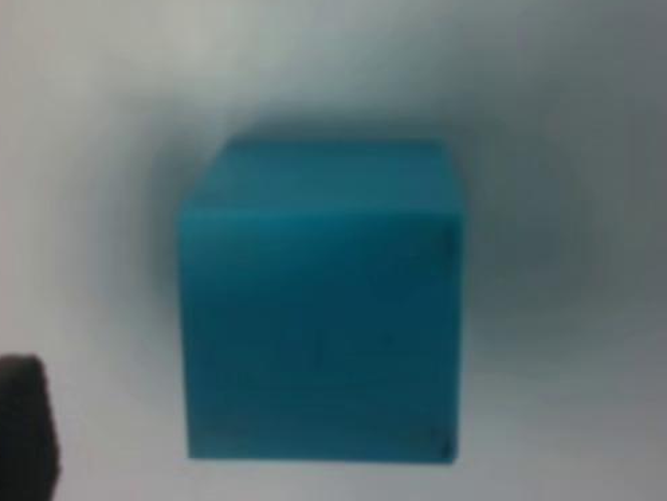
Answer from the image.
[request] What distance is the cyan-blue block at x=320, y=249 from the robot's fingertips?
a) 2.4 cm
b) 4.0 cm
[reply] a
